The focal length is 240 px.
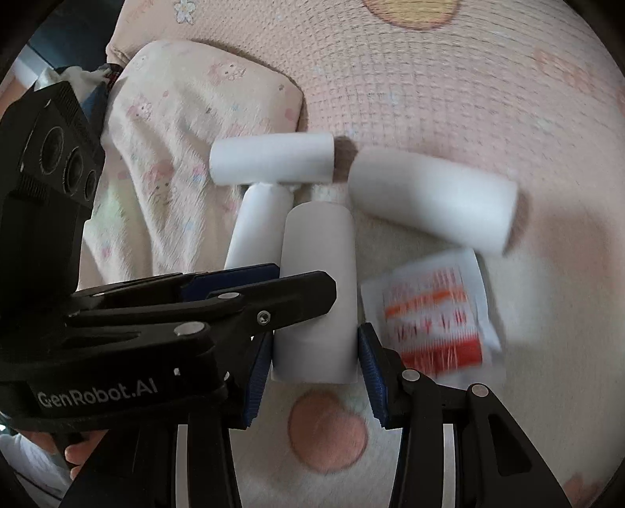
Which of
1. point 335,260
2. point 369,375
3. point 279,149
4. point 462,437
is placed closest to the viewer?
point 462,437

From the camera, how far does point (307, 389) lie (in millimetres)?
145

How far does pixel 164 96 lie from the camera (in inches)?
7.31

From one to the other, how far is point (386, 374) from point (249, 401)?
48 millimetres

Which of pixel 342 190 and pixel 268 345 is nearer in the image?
pixel 268 345

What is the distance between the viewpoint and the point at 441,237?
12.8cm

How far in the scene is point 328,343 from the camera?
0.326 feet

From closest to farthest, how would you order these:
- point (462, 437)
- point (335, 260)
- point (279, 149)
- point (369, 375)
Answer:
1. point (462, 437)
2. point (369, 375)
3. point (335, 260)
4. point (279, 149)

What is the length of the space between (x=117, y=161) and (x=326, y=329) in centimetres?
27.3

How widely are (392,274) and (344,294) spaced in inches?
1.72

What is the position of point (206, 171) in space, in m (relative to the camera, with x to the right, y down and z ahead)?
(-0.095, -0.074, 0.194)

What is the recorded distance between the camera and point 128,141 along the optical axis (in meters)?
0.187

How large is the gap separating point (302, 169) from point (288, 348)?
0.417 feet

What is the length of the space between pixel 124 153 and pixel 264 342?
0.250 m

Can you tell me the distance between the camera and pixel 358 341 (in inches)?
4.24

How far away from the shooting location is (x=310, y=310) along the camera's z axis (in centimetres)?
9.4

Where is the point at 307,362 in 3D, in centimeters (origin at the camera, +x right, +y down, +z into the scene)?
(-0.2, 4.7, 9.8)

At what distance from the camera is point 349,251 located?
0.412 ft

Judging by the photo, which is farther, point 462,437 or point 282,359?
point 282,359

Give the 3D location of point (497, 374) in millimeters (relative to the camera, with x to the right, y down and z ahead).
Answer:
(99, 64, 90)

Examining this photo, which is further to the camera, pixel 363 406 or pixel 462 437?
pixel 363 406

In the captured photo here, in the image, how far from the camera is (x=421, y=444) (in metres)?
0.042

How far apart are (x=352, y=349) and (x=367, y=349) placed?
0.012m
